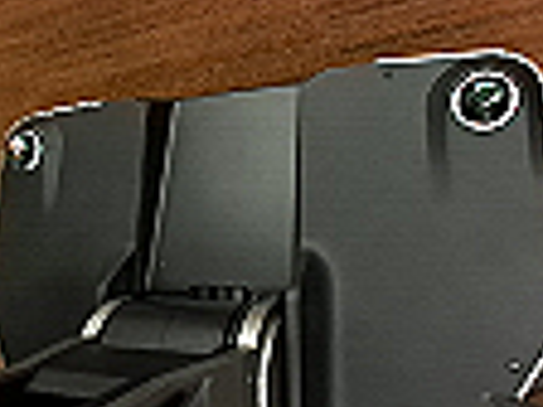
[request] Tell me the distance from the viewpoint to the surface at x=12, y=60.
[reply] 83.6cm
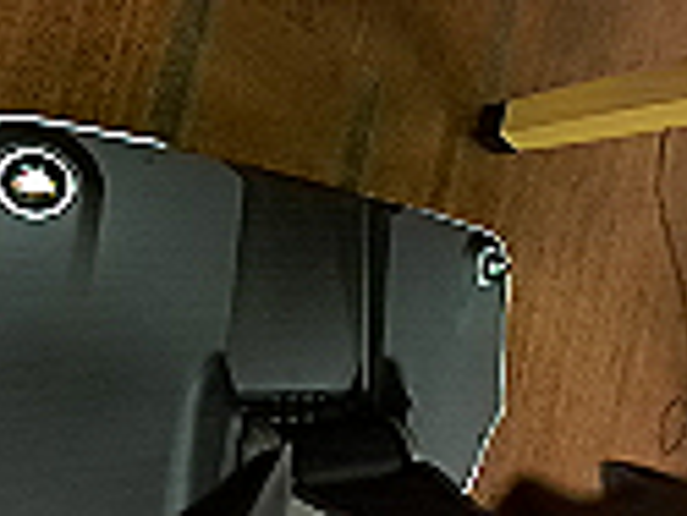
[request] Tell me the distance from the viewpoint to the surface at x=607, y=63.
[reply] 129.8cm
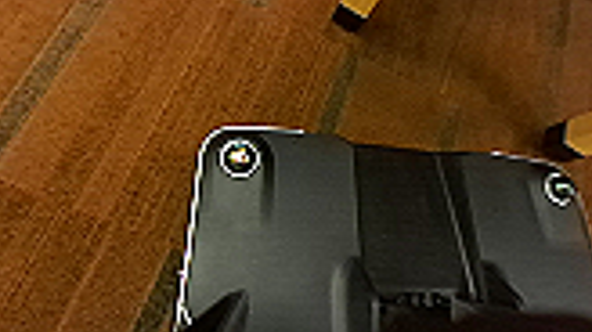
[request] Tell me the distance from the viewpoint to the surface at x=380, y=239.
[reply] 47.2cm
